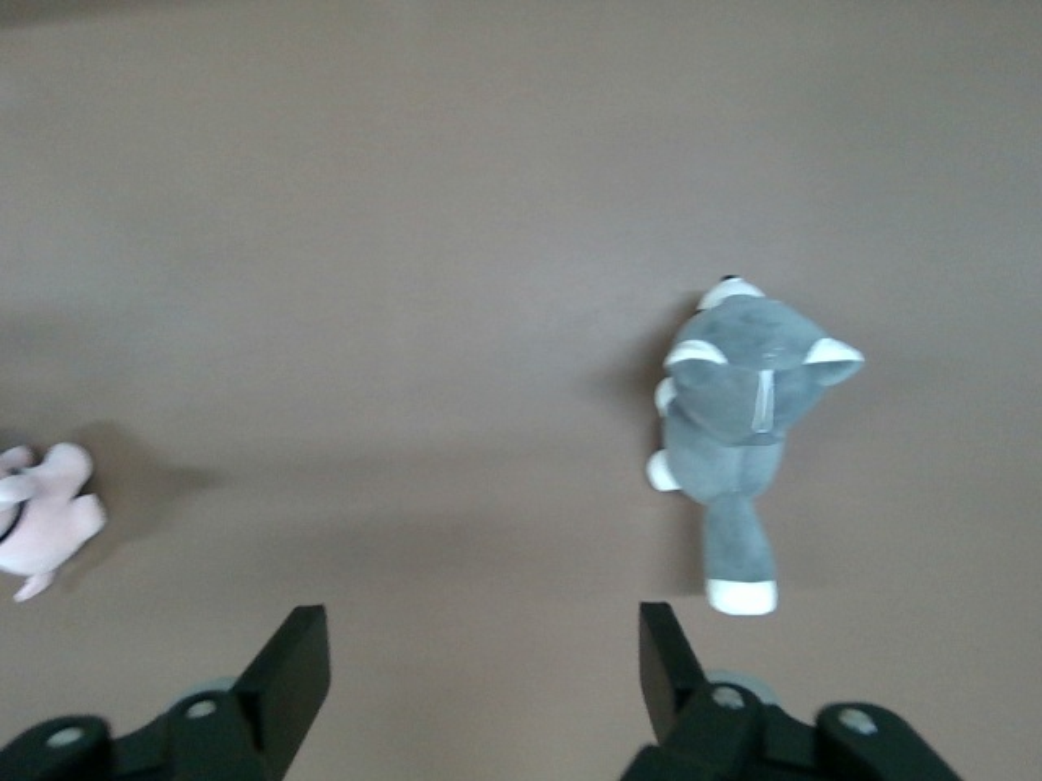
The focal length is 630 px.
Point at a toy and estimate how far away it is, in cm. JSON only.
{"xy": [49, 521], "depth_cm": 56.7}
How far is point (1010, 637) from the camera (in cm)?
61.4
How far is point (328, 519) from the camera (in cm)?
62.0
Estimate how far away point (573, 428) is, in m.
0.612
